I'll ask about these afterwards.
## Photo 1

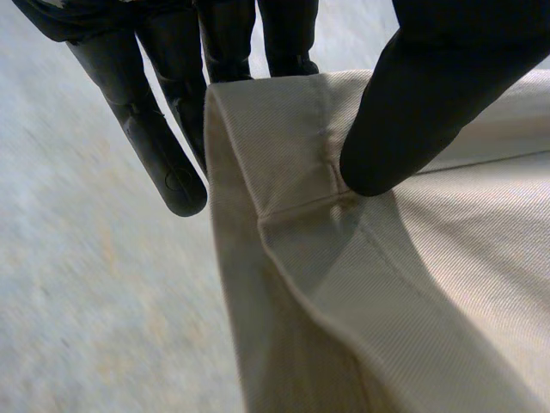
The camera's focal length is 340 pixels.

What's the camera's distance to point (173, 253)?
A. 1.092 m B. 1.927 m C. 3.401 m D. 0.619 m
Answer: D
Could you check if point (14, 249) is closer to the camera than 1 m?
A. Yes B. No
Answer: A
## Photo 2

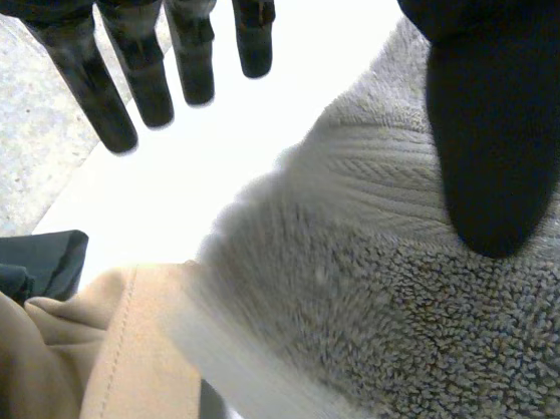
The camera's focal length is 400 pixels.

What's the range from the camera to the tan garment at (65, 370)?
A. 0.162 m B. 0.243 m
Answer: A
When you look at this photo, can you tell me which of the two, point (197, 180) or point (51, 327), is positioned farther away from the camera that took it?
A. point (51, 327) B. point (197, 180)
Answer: B
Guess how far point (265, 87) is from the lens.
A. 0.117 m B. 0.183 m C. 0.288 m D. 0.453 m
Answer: C
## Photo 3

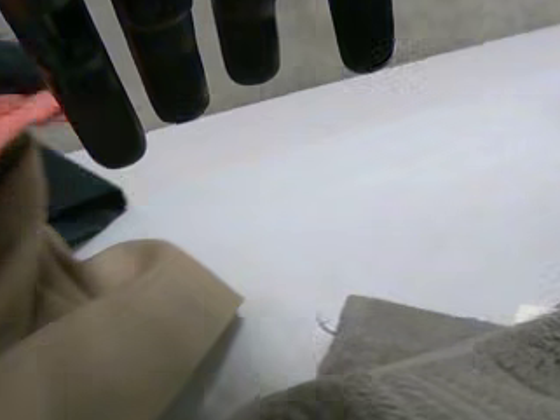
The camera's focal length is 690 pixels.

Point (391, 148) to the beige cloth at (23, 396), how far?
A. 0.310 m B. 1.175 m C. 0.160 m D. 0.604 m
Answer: A
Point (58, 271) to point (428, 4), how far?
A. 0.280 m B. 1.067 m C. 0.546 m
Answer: C
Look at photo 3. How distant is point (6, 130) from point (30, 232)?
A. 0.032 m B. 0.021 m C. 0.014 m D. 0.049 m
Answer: D
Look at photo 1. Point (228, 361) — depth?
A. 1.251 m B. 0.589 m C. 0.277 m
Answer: B
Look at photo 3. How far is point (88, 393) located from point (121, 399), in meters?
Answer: 0.010 m
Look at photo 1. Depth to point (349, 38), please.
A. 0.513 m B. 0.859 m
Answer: B
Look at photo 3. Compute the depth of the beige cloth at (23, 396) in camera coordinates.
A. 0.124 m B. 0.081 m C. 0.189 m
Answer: C
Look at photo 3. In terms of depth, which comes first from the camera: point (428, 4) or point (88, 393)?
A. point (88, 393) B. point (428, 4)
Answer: A
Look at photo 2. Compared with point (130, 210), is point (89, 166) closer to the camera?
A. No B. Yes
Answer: A
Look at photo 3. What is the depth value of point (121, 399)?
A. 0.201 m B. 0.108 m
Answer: A
